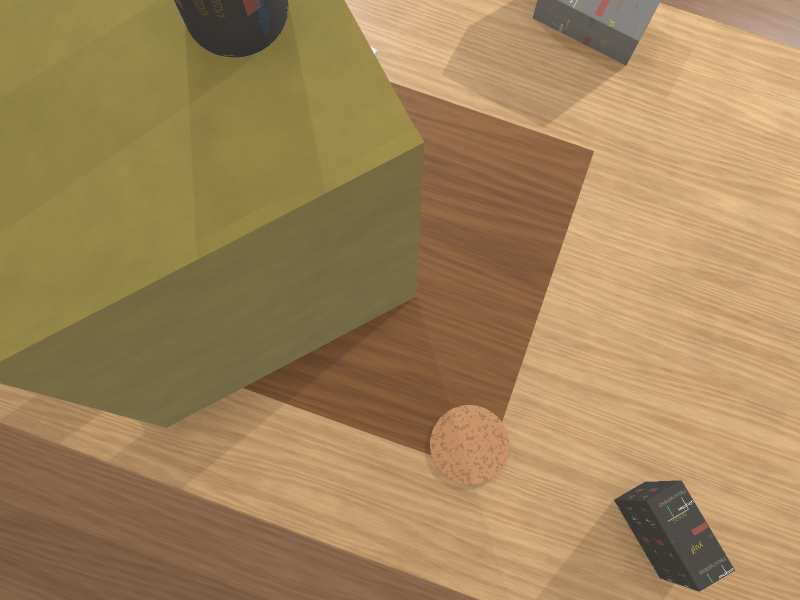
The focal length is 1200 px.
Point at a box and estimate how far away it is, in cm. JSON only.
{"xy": [674, 534], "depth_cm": 111.1}
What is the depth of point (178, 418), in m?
1.285
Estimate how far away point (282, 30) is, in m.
0.754
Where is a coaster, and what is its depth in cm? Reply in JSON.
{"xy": [469, 444], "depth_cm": 129.6}
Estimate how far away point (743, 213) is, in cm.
134.0
